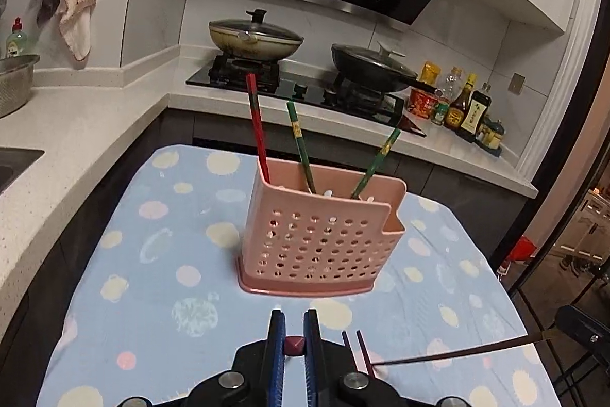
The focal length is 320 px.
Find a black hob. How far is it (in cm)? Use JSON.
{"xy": [283, 83], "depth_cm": 98.7}
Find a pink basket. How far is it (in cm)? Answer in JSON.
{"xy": [306, 244], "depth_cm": 33.5}
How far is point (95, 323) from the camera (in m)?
0.27
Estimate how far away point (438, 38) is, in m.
1.12
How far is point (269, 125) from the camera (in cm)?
78.7
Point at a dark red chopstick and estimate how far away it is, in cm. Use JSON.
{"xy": [254, 95], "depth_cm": 28.9}
